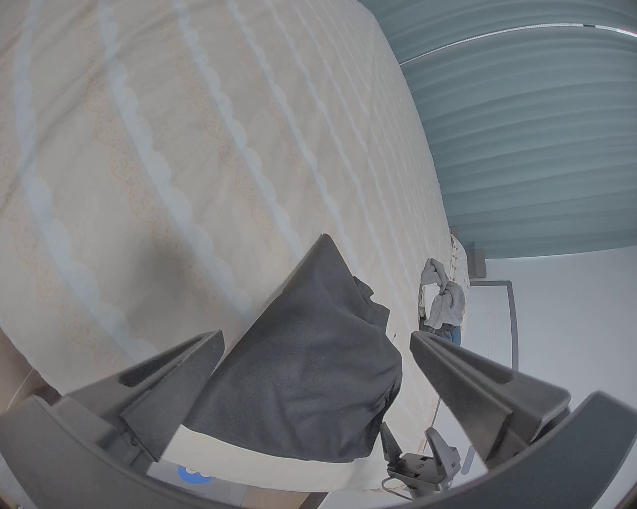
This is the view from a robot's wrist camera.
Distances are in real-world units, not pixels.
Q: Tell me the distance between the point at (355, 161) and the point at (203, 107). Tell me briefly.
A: Around 0.230 meters, point to point.
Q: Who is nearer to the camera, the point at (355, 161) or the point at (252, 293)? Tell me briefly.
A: The point at (252, 293) is the nearer one.
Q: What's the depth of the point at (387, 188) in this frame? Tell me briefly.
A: Estimated at 0.388 meters.
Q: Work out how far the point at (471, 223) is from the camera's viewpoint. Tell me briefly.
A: 1.452 meters from the camera.
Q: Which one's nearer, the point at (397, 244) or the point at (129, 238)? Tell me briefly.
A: The point at (129, 238) is nearer the lens.
